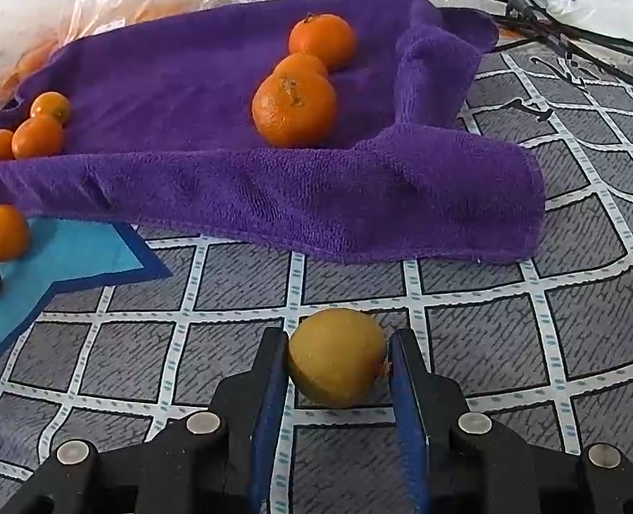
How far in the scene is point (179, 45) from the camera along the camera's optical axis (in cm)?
32.2

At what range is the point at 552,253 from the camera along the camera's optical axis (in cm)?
14.4

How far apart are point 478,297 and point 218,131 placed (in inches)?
6.58

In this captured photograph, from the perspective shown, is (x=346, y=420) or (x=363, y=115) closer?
(x=346, y=420)

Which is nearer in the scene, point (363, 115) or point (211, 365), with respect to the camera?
point (211, 365)

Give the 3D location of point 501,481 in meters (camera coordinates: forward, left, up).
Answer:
(0.062, -0.031, -0.039)

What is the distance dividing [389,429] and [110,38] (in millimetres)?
394

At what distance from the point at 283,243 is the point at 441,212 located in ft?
0.206

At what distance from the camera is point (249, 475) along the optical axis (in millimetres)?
71

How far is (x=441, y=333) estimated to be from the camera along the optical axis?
135 mm

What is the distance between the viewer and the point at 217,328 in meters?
0.153

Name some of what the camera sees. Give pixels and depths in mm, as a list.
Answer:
- firm yellow round fruit (338,355): 108 mm

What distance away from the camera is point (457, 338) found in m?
0.133

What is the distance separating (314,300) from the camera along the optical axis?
154mm

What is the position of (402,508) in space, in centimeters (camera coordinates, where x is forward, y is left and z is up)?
(10.4, -2.3, -6.9)

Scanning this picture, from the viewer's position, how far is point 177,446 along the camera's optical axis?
0.073m

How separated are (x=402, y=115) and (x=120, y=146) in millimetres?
177

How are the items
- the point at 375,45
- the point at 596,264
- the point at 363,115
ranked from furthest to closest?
the point at 375,45 → the point at 363,115 → the point at 596,264
